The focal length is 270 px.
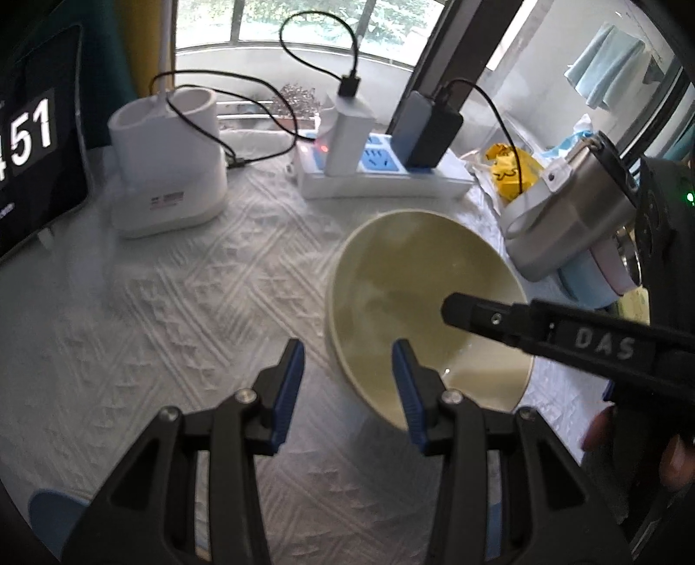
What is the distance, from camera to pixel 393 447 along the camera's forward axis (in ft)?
0.449

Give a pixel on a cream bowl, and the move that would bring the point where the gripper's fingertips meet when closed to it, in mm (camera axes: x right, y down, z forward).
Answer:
(417, 287), offset (44, -31, 26)

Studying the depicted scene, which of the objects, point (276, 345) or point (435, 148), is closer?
point (276, 345)

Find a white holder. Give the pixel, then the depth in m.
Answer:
(165, 174), 0.154 m

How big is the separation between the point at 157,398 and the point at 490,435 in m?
0.160

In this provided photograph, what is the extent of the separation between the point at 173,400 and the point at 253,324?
6.9cm

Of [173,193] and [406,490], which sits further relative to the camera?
[173,193]

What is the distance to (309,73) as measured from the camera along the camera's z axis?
3.950ft

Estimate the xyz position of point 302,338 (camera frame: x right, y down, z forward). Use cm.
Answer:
(-2.6, 3.4, 15.6)

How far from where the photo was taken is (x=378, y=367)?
0.486 ft

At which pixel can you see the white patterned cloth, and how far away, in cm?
[183,304], 14.2 cm

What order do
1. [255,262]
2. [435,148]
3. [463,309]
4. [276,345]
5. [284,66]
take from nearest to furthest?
[463,309]
[276,345]
[255,262]
[435,148]
[284,66]

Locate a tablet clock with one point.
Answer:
[35, 144]

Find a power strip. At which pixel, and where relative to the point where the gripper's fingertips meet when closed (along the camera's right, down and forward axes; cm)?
(382, 174), offset (3.2, -12.4, 8.1)

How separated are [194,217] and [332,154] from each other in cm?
10.9

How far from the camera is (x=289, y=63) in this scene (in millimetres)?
1134

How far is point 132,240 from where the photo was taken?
0.482 ft

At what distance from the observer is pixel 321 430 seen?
13.3 cm

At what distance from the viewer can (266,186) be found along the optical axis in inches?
7.98

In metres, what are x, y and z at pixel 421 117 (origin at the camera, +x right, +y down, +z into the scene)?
(0.063, -0.135, 0.184)

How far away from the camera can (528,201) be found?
194mm

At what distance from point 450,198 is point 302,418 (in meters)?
0.246
